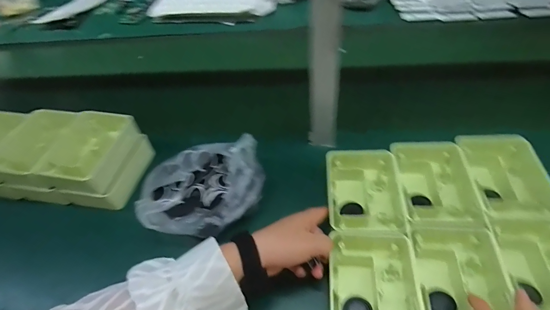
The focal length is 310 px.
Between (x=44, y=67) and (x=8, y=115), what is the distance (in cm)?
59.3

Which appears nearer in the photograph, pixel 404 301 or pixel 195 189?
pixel 404 301

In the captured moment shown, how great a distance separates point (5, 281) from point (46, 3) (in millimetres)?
1343

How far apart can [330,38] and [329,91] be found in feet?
0.29

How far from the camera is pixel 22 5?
118.9 centimetres

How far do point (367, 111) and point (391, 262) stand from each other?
364 mm

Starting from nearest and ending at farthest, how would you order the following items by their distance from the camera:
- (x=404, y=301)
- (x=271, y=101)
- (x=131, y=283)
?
1. (x=131, y=283)
2. (x=404, y=301)
3. (x=271, y=101)

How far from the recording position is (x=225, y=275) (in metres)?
0.35

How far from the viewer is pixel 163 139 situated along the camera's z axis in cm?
71.8

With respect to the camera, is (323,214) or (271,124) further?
(271,124)

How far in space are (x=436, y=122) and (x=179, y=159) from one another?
21.07 inches

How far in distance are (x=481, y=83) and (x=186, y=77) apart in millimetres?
645

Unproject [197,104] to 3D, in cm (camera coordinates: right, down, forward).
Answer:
(-19.1, -12.5, 77.1)

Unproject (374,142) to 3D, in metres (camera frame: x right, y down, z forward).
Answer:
(0.221, -0.027, 0.698)

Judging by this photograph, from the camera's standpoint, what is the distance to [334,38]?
1.414ft

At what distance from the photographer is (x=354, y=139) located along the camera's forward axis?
0.70 metres

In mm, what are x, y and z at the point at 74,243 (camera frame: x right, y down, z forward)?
(-399, 176, 623)

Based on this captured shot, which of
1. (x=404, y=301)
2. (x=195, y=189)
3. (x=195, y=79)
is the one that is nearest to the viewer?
(x=404, y=301)

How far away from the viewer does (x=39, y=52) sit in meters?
1.07

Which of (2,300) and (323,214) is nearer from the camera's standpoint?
(323,214)

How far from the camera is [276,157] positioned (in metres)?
0.96

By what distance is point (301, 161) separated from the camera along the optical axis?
0.98 meters

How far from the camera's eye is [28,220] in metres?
0.60
